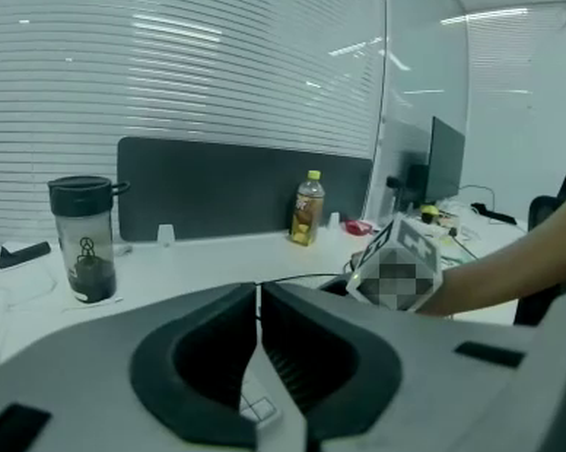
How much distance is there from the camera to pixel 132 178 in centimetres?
39.3

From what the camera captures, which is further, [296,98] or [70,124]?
[296,98]

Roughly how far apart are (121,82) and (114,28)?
0.423 ft

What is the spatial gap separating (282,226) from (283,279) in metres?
0.224

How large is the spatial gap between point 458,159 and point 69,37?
1.728m

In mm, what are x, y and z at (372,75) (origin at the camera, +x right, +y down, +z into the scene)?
(368, -560, 697)

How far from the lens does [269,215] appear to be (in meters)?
0.624

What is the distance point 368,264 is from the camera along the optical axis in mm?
206

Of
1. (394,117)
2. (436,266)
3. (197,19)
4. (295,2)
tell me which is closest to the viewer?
(436,266)

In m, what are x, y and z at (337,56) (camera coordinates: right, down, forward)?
(0.200, -0.547, 0.583)

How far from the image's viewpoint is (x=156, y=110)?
389 mm

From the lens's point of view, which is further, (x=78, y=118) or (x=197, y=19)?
(x=197, y=19)

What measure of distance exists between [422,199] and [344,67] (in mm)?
637

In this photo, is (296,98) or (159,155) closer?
(159,155)

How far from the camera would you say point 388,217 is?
83.7 cm

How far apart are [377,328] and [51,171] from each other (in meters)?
0.591

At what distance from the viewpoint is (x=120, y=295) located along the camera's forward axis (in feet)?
1.064

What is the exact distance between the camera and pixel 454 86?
1131 millimetres

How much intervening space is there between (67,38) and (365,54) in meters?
0.923

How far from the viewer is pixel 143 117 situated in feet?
1.250

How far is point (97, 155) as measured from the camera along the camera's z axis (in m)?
0.359

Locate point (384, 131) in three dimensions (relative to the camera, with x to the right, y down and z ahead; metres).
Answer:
(0.429, -0.368, 0.820)

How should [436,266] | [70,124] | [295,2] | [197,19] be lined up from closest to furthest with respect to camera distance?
1. [436,266]
2. [70,124]
3. [197,19]
4. [295,2]
